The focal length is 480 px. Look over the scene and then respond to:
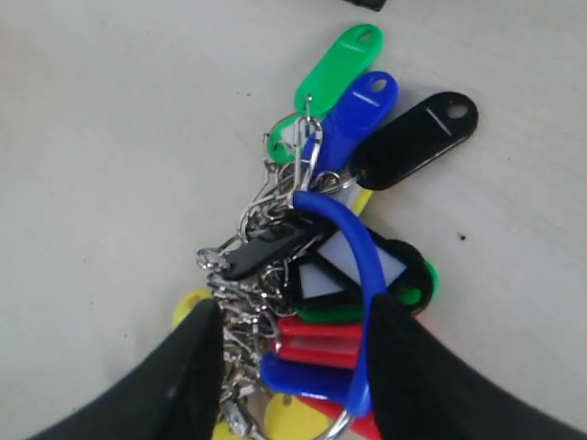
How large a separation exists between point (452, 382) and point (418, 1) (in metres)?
0.16

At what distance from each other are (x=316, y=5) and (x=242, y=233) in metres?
0.11

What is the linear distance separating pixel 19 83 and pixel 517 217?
1.386ft

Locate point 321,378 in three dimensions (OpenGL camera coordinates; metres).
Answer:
(0.008, -0.048, -0.151)

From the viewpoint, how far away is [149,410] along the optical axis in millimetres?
71

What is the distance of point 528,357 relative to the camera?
13.4 cm

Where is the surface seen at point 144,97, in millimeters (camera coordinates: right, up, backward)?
(-90, 73, -289)

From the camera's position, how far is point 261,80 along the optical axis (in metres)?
0.23

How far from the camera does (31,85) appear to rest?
1.303 ft

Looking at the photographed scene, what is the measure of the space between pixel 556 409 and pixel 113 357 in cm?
19.5

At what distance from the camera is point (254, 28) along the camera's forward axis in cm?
24.3

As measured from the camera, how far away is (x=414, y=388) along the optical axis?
0.08 m

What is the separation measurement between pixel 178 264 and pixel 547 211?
158mm

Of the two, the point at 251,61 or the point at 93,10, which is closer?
the point at 251,61

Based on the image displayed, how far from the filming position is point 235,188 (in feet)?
0.72

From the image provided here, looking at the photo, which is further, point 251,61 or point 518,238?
point 251,61

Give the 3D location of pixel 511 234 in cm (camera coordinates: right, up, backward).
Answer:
(6.5, -0.4, -14.5)

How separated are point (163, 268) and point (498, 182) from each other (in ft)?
0.52

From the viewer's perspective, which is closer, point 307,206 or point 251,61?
point 307,206

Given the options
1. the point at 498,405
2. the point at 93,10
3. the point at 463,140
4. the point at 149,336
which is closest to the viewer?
the point at 498,405

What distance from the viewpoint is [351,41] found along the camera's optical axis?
0.19 m

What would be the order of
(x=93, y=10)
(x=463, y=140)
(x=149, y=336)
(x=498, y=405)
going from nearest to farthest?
(x=498, y=405)
(x=463, y=140)
(x=149, y=336)
(x=93, y=10)

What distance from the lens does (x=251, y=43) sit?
24.2cm
